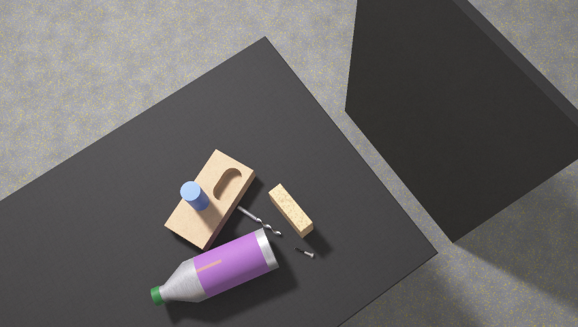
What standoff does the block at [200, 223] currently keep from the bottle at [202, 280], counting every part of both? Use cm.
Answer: 0.8 cm
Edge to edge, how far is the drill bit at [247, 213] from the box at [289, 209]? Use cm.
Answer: 2.3 cm
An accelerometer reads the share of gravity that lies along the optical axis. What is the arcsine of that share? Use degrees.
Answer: 71 deg
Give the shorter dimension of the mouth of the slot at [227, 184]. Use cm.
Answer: 3.4 cm
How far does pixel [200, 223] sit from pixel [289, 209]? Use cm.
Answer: 15.6 cm
